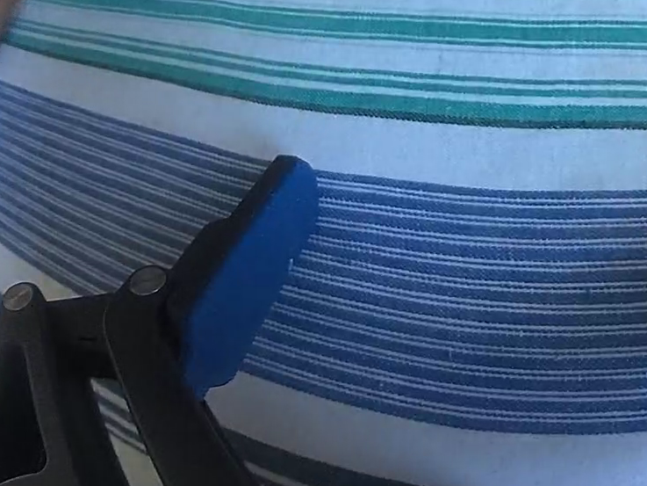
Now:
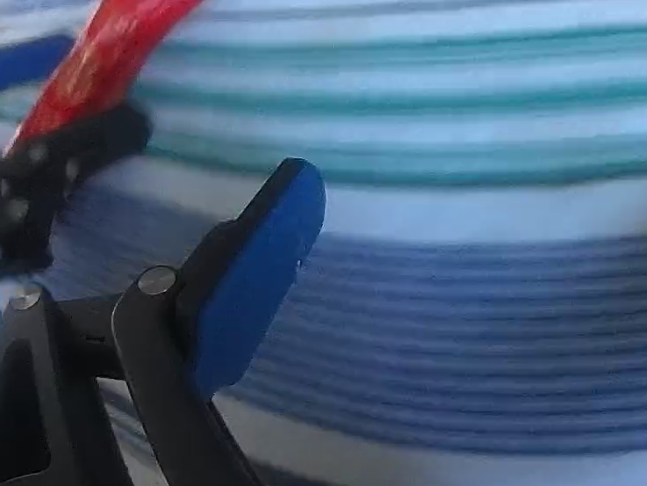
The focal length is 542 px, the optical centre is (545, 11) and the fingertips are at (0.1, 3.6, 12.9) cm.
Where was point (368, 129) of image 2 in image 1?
[432, 57]
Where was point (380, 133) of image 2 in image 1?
[448, 61]
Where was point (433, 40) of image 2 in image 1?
out of view
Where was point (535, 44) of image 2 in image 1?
out of view
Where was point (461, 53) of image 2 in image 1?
out of view
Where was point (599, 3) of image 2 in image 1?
out of view
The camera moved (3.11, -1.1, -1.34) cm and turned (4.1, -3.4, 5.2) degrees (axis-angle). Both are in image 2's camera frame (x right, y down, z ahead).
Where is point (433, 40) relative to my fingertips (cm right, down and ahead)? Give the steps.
In image 1: out of view, so can't triangulate
Depth ≈ 15.8 cm
Right of the camera = (x − centre x) × depth ÷ focal length = (433 − 545) × 15.8 ÷ 542 = -3.3 cm
Down from the camera = (y − centre y) × depth ÷ focal length = (40 − 11) × 15.8 ÷ 542 = 0.8 cm
From the fingertips = (right, down, depth) − fingertips = (-3.3, 0.8, 15.8) − (0.1, 3.6, 12.9) = (-3.4, -2.8, 2.9) cm
Would the fingertips close on that exact spot? no
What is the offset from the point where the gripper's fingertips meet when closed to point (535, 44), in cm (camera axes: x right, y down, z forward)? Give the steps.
In image 1: out of view, so can't triangulate
Depth ≈ 15.3 cm
Right of the camera = (x − centre x) × depth ÷ focal length = (535 − 545) × 15.3 ÷ 542 = -0.3 cm
Down from the camera = (y − centre y) × depth ÷ focal length = (44 − 11) × 15.3 ÷ 542 = 0.9 cm
From the fingertips = (right, down, depth) − fingertips = (-0.3, 0.9, 15.3) − (0.1, 3.6, 12.9) = (-0.4, -2.7, 2.4) cm
Would the fingertips close on that exact spot? no
